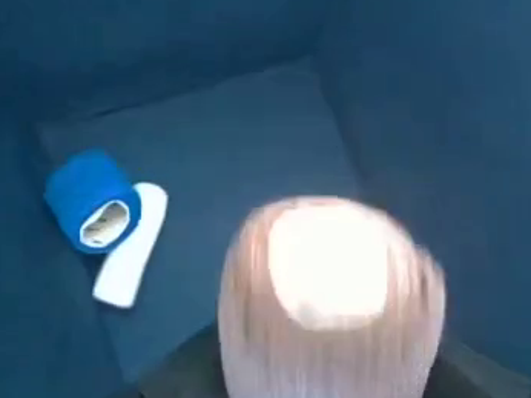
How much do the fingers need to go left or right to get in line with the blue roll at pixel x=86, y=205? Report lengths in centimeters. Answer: left: 11.1 cm
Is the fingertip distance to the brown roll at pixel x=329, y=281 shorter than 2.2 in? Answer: yes
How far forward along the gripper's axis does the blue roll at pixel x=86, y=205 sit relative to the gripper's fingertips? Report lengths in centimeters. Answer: 17.2 cm
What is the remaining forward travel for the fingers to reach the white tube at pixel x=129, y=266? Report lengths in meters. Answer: 0.179 m
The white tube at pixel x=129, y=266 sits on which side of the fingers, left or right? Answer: left
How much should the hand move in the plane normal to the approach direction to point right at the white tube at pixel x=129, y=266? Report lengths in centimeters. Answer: left: 9.3 cm and down: 5.6 cm
